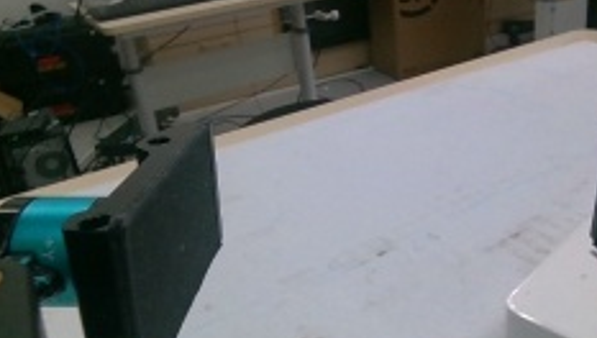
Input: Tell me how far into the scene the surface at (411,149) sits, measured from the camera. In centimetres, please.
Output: Looks like 41.4 cm.
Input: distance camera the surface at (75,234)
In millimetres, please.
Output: About 72 mm from the camera.
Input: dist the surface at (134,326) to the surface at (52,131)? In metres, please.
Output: Straight line: 1.717 m.
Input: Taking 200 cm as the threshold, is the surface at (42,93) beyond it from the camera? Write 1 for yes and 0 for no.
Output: 1
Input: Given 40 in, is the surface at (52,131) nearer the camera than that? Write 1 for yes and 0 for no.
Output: 0
